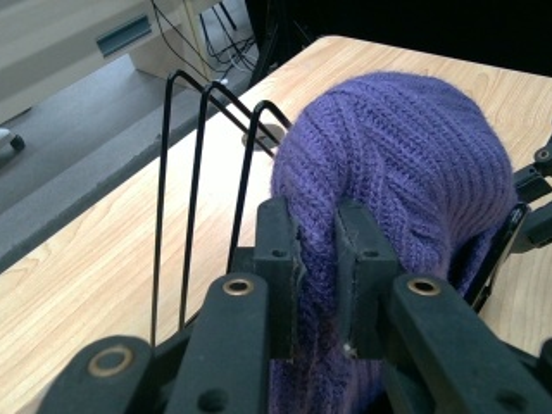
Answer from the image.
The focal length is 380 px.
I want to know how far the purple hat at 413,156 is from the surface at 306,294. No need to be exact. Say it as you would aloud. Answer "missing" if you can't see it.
five centimetres
